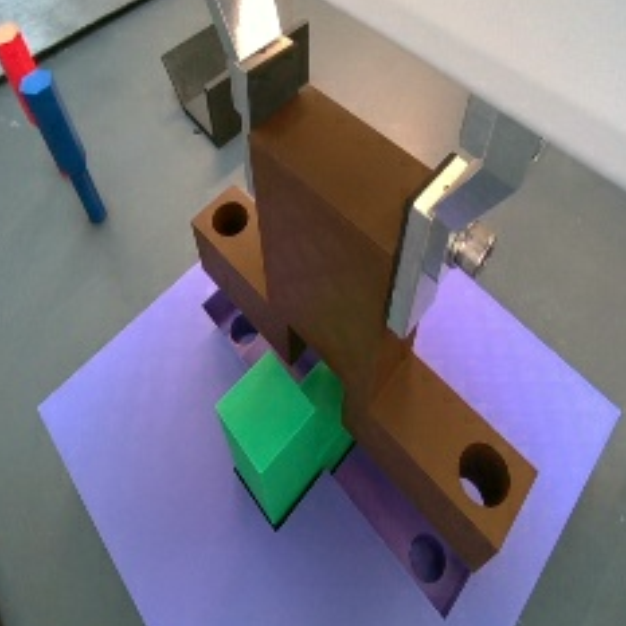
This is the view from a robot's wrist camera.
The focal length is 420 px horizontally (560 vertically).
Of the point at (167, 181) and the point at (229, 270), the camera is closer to the point at (229, 270).
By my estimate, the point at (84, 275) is 33.9 cm from the camera.
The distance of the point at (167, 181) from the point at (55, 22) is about 23.7 cm.
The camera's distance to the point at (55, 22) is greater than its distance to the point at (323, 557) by 27.2 cm.
